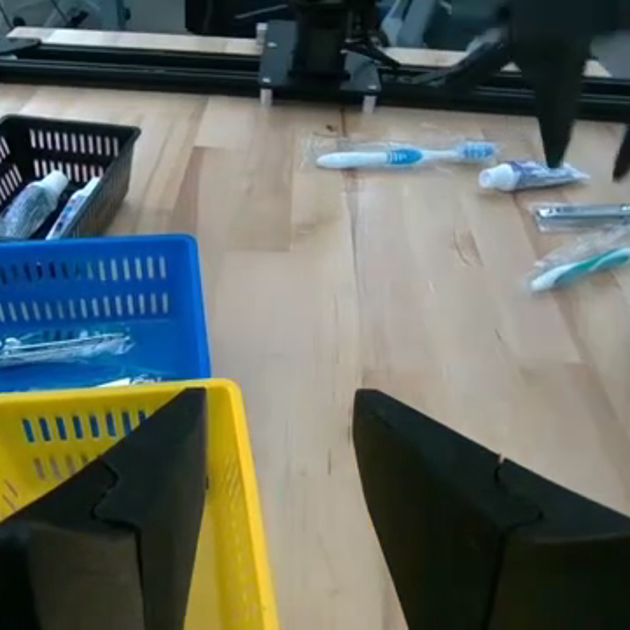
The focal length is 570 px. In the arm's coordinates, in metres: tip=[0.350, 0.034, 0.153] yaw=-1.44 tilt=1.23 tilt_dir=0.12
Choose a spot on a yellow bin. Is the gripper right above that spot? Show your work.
Yellow bin: pixel (7, 469)
Where the gripper would land: below the image
Offset right in the image ≈ -0.108 m
Offset up in the image ≈ 0.077 m
Image right, in the arm's axes = (cos(yaw), sin(yaw)) = (cos(-1.44), sin(-1.44)) = (0.130, -0.991)
Image up, in the arm's axes = (-sin(yaw), cos(yaw)) = (0.991, 0.130)
Move = offset right · image right + offset up · image up = -0.108 · (0.130, -0.991) + 0.077 · (0.991, 0.130) = (0.062, 0.117) m
New position = tip + move = (0.350, 0.034) + (0.062, 0.117) = (0.412, 0.151) m
Distance to move = √(0.062² + 0.117²) = 0.132 m
Lined up (within 0.02 m)? 0.132 ≥ 0.02, so no
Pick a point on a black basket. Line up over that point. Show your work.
Black basket: pixel (30, 147)
Where the gripper would land: below the image
Offset right in the image ≈ -0.170 m
Offset up in the image ≈ 0.358 m
Image right, in the arm's axes = (cos(yaw), sin(yaw)) = (cos(-1.44), sin(-1.44)) = (0.130, -0.991)
Image up, in the arm's axes = (-sin(yaw), cos(yaw)) = (0.991, 0.130)
Move = offset right · image right + offset up · image up = -0.170 · (0.130, -0.991) + 0.358 · (0.991, 0.130) = (0.333, 0.215) m
New position = tip + move = (0.350, 0.034) + (0.333, 0.215) = (0.683, 0.249) m
Distance to move = √(0.333² + 0.215²) = 0.396 m
Lined up before the move (within 0.02 m)? 0.396 ≥ 0.02, so no
